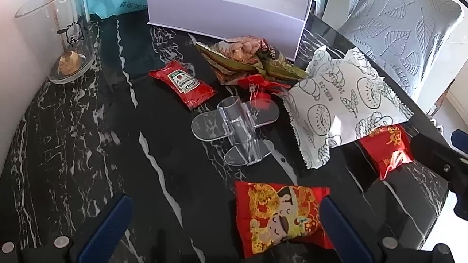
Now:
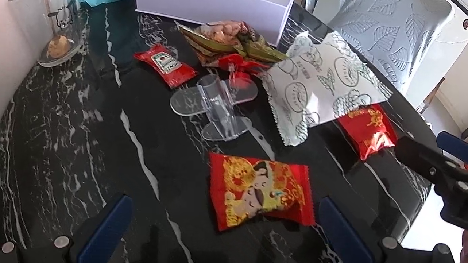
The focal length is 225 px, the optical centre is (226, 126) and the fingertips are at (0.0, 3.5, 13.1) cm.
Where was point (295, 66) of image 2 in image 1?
[317, 87]
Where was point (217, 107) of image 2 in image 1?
[239, 129]
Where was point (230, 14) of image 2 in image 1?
[245, 26]
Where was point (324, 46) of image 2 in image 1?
[346, 65]
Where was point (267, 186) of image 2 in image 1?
[292, 213]
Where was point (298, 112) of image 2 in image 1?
[322, 135]
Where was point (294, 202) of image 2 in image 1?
[317, 228]
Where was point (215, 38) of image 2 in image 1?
[234, 57]
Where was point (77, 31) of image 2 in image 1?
[88, 45]
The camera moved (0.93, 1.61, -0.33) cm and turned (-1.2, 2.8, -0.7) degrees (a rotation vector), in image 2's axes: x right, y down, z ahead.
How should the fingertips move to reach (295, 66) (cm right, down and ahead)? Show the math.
Same point in image 1: (317, 87)
Lens distortion: too large to triangulate
Depth by eye ≈ 18.8 cm
Right of the camera ≈ 6.1 cm
Down from the camera ≈ -5.3 cm
Offset = (right, down, depth) - fingertips = (6.1, -5.3, 18.8) - (0.0, 3.5, 13.1) = (6.1, -8.8, 5.7) cm
Would the fingertips close on that exact spot? no
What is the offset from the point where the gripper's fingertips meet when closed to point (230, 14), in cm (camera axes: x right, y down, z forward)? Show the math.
Same point in image 1: (245, 26)
Lens distortion: too large to triangulate
Depth by eye ≈ 25.9 cm
Right of the camera ≈ 0.4 cm
Down from the camera ≈ -14.2 cm
Offset = (right, down, depth) - fingertips = (0.4, -14.2, 25.9) - (0.0, 3.5, 13.1) = (0.4, -17.7, 12.8) cm
Would the fingertips close on that exact spot? no
